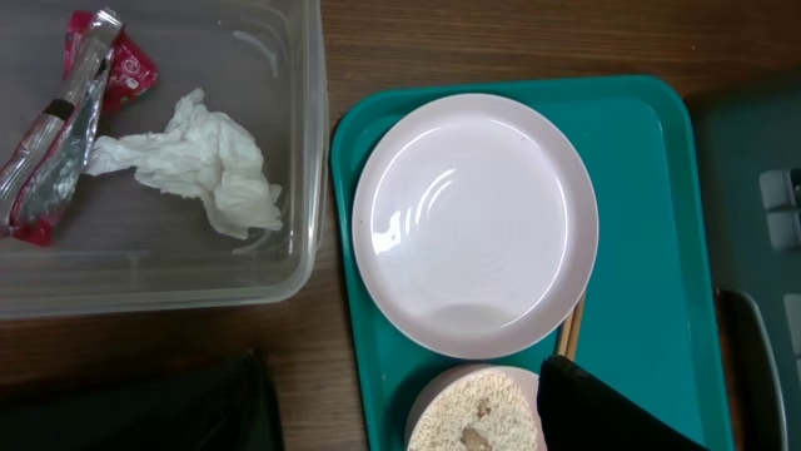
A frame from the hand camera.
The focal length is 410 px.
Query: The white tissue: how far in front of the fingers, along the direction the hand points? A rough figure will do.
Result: 148 mm forward.
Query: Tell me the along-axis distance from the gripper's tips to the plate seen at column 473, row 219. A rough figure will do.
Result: 203 mm from the fingertips.
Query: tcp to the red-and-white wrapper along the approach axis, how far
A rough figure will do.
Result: Something like 145 mm.
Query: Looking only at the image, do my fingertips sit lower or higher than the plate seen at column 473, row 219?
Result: In the image, the fingertips appear lower than the plate seen at column 473, row 219.
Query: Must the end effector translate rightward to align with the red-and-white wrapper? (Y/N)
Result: N
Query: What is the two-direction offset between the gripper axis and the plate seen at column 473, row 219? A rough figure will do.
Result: Shift 53 mm right and 56 mm down.
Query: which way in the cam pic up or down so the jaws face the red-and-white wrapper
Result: Camera frame says up.
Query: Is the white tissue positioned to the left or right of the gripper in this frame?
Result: Looks like left.
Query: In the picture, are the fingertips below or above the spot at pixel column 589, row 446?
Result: The fingertips appear above the spot at pixel column 589, row 446 in the picture.
